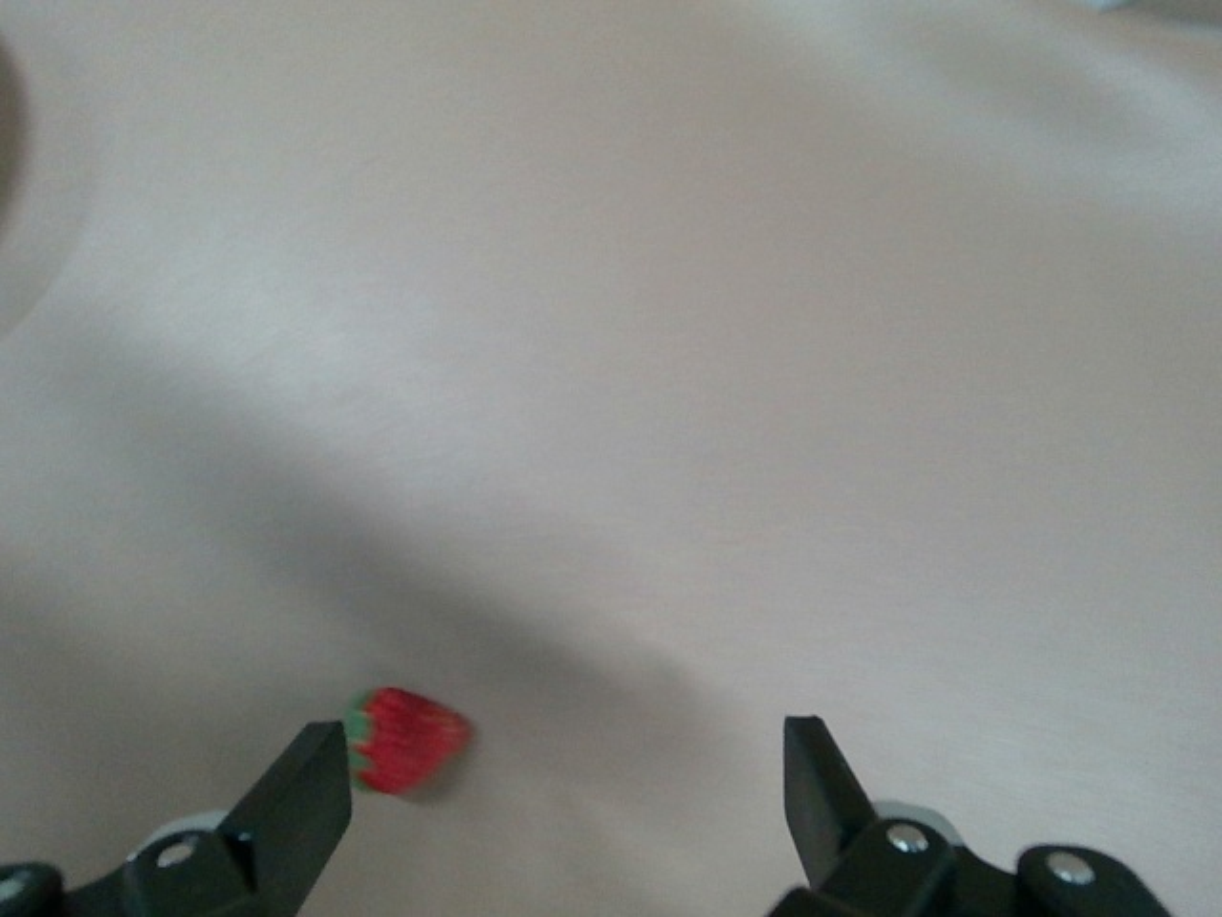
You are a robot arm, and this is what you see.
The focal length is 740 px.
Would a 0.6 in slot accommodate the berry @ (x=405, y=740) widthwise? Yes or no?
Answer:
no
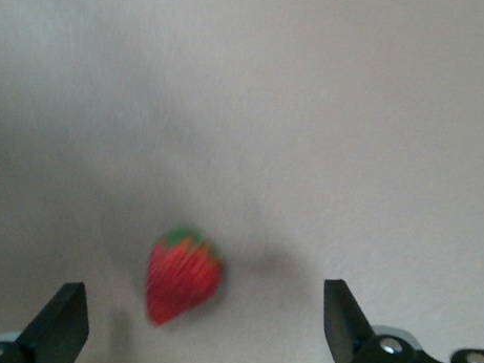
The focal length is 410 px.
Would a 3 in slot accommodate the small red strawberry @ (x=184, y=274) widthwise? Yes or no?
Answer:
yes
